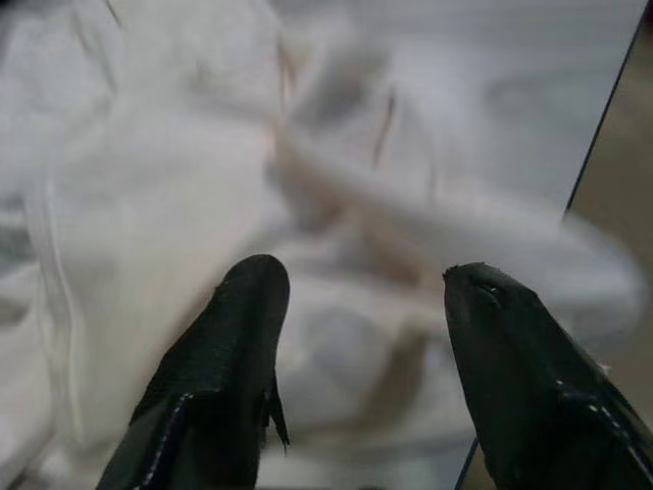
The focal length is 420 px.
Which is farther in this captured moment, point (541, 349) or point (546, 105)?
point (546, 105)

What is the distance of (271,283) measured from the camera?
0.289 feet

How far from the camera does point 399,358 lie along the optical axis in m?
0.126

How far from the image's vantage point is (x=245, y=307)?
0.074 metres

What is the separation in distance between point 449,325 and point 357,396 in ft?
0.139

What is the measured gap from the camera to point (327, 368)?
127 millimetres

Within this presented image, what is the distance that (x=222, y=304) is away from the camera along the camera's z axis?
7.4 centimetres

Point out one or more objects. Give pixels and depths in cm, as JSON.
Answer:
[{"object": "white cloth", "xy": [337, 255], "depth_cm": 14.9}]

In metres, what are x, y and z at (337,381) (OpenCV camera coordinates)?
(0.002, 0.041, 0.125)

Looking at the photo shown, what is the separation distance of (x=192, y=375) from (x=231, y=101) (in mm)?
175

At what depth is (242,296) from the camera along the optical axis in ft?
0.254

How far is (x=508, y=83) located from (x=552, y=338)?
17.8cm

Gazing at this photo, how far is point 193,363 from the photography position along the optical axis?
0.201 ft

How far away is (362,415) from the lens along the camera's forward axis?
12.4cm

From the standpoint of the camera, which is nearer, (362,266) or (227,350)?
(227,350)

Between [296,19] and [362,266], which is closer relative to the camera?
[362,266]

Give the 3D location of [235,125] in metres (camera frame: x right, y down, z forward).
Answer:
(-0.044, -0.055, 0.190)

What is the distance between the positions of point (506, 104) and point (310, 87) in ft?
0.309
